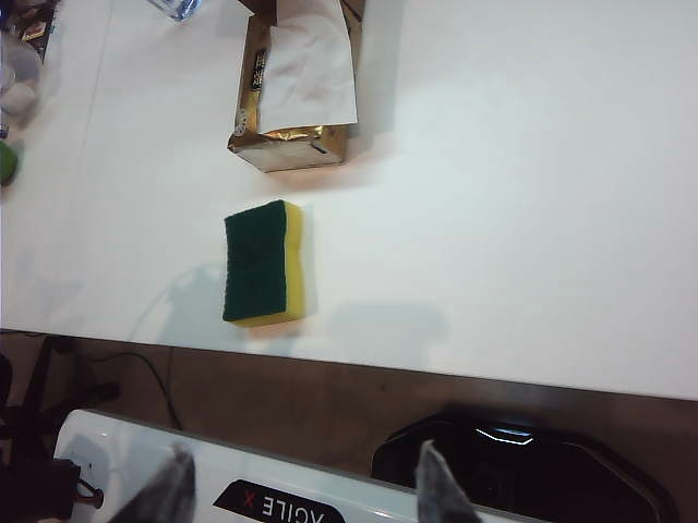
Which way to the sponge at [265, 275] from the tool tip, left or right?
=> left
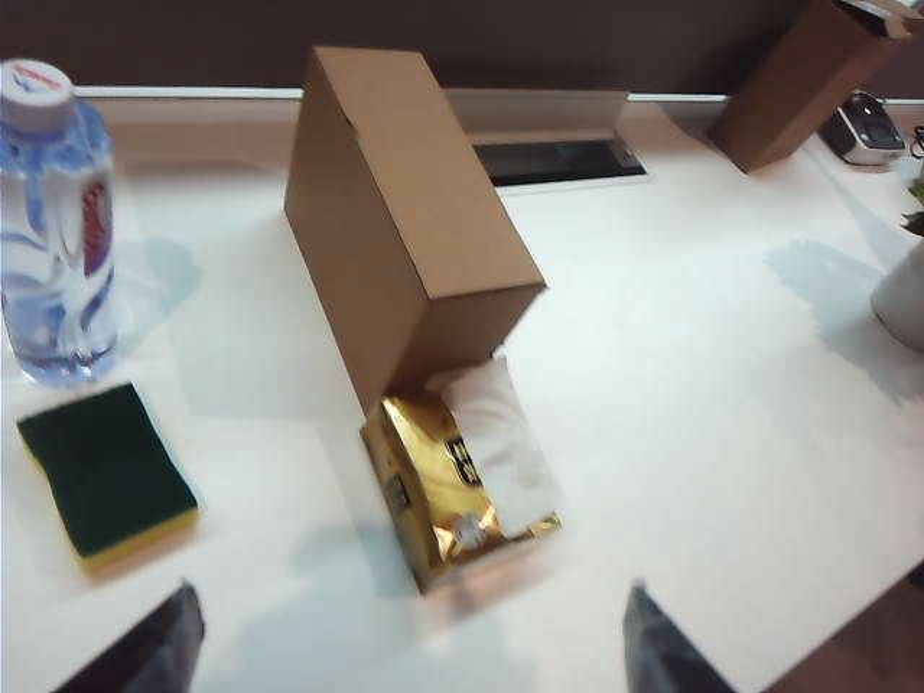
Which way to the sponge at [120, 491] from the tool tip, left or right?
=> left
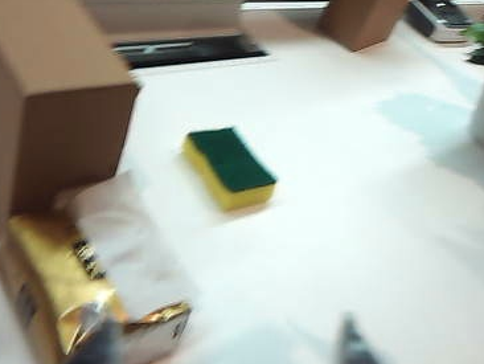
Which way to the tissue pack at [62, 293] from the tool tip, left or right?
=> left
